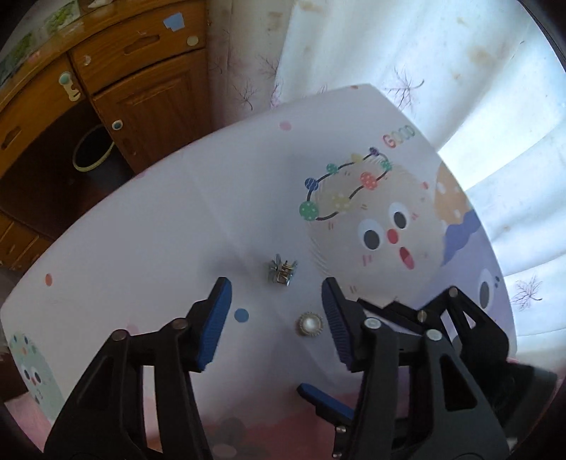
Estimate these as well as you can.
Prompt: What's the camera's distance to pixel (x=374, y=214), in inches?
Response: 8.1 inches from the camera.

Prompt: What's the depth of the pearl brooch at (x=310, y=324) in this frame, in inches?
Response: Depth: 6.4 inches.

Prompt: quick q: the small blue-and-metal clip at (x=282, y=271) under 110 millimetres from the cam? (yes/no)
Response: no

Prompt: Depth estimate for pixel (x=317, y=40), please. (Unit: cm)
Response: Estimated at 24.5 centimetres.

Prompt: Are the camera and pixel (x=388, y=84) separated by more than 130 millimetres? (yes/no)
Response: yes

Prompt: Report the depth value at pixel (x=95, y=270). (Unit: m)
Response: The depth is 0.141 metres.

